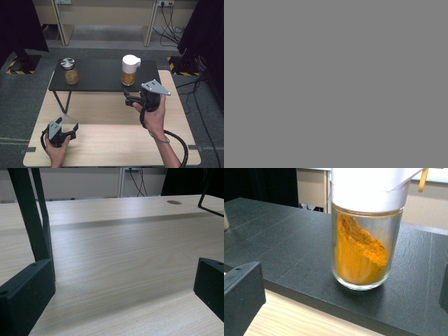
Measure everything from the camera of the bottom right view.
The range from the camera to the low black shelf located at (282, 251) is 9.4 inches.
The distance separating pixel (291, 211) and pixel (321, 191) is roughly 62.8 inches.
The white cap located at (370, 187) and the low black shelf located at (282, 251) are 5.8 inches apart.
The depth of the white cap located at (370, 187) is 5.3 inches.
Pixel (417, 291) and pixel (400, 181) sit about 4.2 inches from each other.
Between pixel (321, 191) and pixel (417, 291), the lens is nearest to pixel (417, 291).
The direct distance between pixel (258, 318) and pixel (354, 249) works out to 12.6 inches.
From the viewpoint of this photo, pixel (348, 218) is 5.9 inches away.
